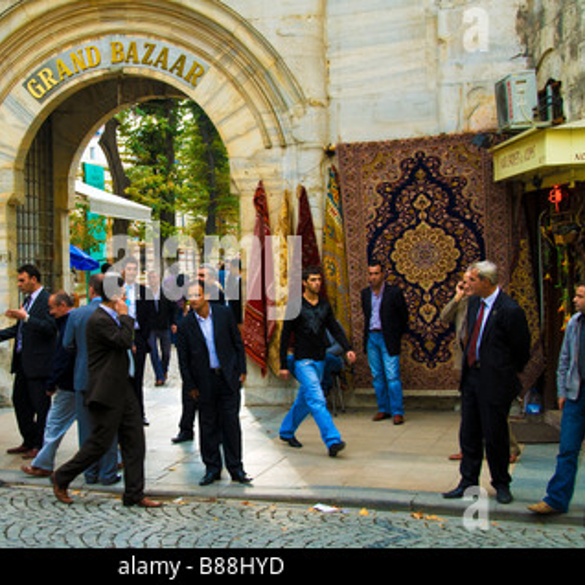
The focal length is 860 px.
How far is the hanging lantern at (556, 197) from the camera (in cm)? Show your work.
Opposite edges: (562, 186), (554, 211)
Actual size ≈ 26.0 cm
Size in the image = √((562 - 554)² + (211 - 186)²) = 26 px
Distance from the camera = focal length · actual size / size in the image = 860 · 26.0 / 26 = 860.0 cm
